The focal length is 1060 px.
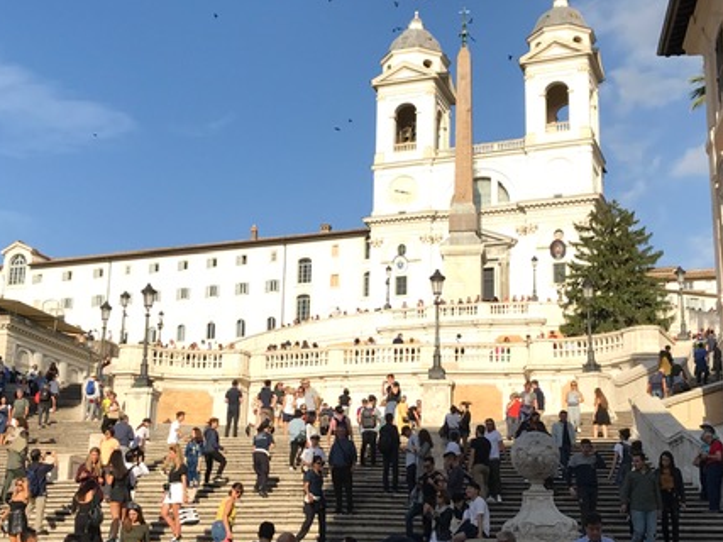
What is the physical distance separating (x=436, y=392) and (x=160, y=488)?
1184cm

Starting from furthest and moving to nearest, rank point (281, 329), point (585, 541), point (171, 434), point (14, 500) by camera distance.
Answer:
1. point (281, 329)
2. point (171, 434)
3. point (14, 500)
4. point (585, 541)

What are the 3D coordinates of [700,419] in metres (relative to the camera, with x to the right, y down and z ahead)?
(9.04, 3.95, 28.29)

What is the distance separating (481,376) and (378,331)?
23.3 m

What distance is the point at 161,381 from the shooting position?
3804cm

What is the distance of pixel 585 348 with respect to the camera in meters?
38.1

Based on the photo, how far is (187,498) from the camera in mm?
20316

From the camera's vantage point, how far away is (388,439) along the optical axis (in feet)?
68.4

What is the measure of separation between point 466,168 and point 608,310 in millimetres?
24358

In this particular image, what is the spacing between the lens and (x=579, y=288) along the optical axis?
57.0m

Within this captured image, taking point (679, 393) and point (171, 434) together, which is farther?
point (679, 393)

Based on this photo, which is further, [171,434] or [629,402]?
[629,402]

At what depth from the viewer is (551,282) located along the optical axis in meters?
77.5

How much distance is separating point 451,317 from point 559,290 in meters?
12.5

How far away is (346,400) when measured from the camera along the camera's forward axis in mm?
28490

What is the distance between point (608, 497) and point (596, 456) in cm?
259

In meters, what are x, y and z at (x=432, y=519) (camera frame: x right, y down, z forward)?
(1.10, 3.83, 16.28)

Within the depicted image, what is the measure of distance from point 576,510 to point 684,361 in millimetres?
18477

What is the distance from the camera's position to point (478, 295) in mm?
65907

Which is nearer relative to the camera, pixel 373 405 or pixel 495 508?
pixel 495 508

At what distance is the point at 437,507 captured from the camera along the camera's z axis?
17107mm

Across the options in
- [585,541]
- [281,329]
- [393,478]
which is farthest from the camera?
[281,329]

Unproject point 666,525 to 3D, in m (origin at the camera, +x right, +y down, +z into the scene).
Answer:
(4.76, 3.98, 16.47)
